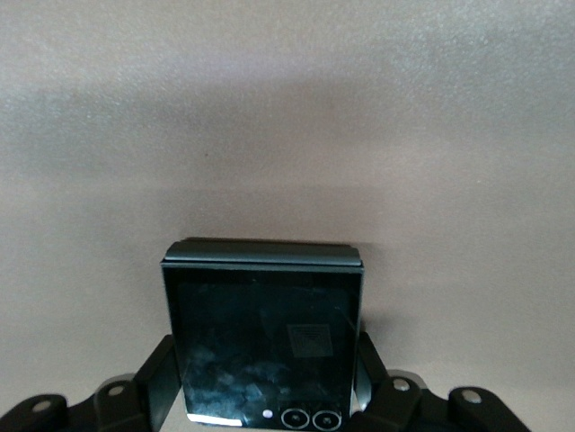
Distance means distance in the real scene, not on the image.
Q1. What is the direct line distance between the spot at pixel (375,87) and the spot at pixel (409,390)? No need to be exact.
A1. ~9 cm

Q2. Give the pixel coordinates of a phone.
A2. (262,341)

